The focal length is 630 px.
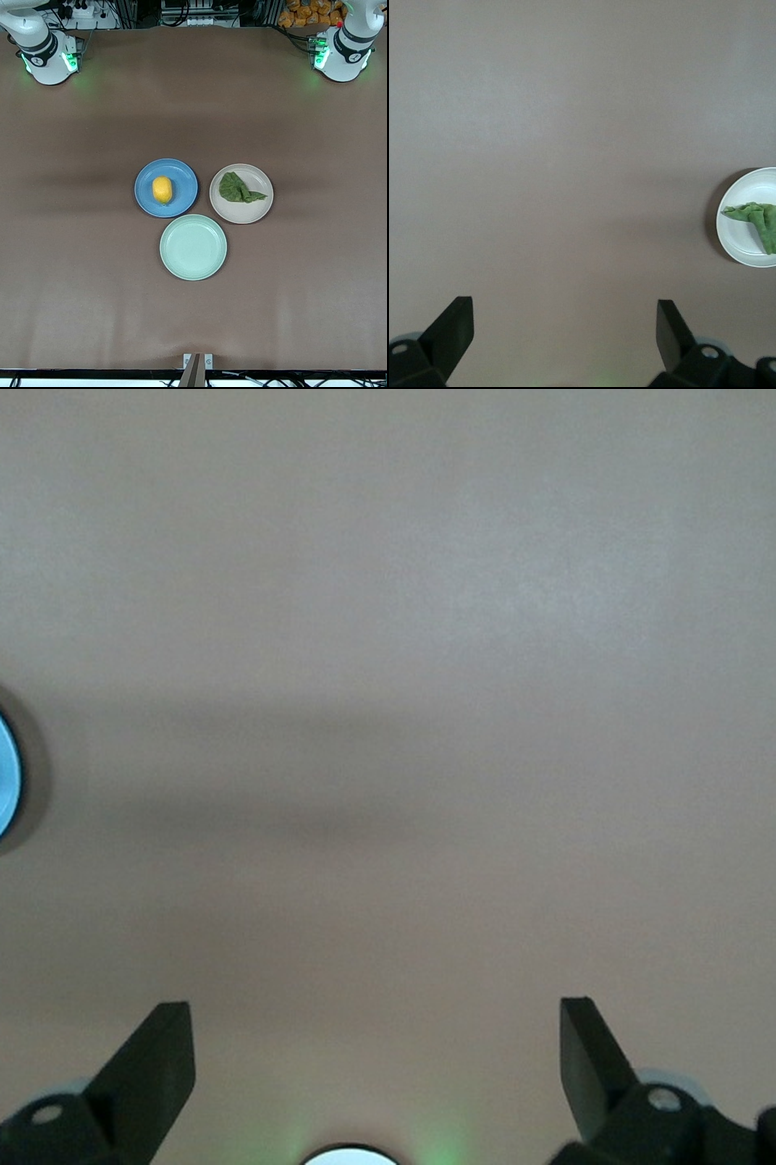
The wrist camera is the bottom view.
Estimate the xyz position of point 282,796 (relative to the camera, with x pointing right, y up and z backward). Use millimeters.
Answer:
(-101, -18, -610)

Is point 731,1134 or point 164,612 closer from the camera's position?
point 731,1134

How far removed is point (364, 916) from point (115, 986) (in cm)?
27.8

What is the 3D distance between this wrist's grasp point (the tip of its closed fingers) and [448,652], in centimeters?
44.4

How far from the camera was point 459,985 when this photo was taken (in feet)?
2.08

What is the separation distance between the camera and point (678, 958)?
0.61m

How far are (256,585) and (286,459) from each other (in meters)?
0.11

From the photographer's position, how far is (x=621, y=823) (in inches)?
23.13

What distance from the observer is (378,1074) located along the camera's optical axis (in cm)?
66.6

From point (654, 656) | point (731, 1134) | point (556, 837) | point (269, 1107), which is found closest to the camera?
point (731, 1134)

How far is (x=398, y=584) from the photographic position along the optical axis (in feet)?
1.83

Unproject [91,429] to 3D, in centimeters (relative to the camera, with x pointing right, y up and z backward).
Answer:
(-25.5, 29.8, -54.8)

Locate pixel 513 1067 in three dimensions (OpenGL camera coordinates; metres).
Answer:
(0.133, -0.307, -0.651)

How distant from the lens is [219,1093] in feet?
2.25

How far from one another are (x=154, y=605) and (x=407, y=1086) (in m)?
0.55

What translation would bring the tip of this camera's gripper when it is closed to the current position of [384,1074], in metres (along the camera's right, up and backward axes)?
(-0.002, -0.258, -0.501)

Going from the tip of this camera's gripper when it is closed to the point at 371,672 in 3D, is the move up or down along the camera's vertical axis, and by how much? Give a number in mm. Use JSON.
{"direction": "up", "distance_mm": 156}

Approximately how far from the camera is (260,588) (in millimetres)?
568

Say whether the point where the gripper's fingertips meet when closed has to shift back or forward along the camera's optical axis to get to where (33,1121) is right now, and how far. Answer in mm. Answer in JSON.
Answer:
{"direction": "back", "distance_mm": 61}

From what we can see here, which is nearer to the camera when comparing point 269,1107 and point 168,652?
point 168,652

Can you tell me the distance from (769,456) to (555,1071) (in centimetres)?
61.5

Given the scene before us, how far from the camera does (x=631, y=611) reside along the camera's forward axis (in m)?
0.55

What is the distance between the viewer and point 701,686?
55.4cm

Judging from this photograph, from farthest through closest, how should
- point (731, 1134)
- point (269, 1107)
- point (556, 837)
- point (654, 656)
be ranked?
1. point (269, 1107)
2. point (556, 837)
3. point (654, 656)
4. point (731, 1134)

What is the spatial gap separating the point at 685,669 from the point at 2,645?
63.1cm

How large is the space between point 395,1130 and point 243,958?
0.837 ft
